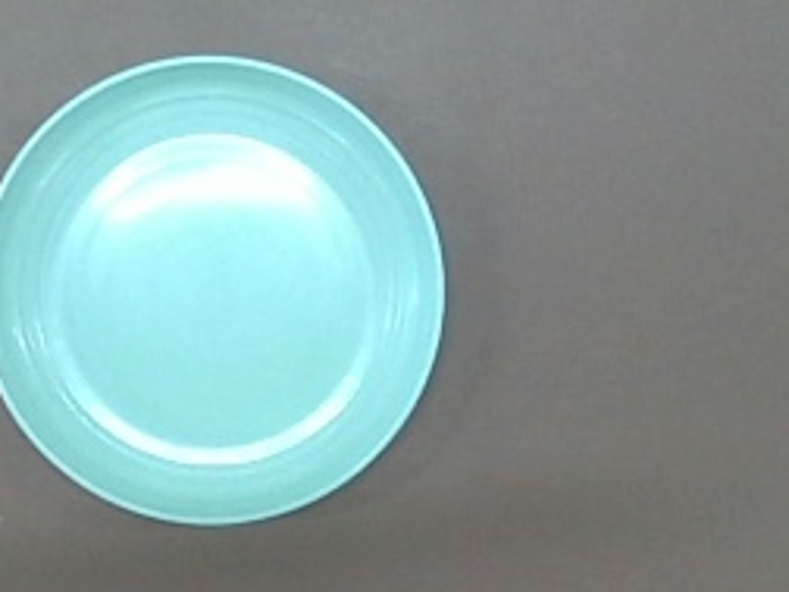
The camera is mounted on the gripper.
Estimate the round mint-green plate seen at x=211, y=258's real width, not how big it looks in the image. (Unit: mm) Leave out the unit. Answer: 196
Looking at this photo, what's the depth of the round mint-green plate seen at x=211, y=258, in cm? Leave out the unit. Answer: 52.8
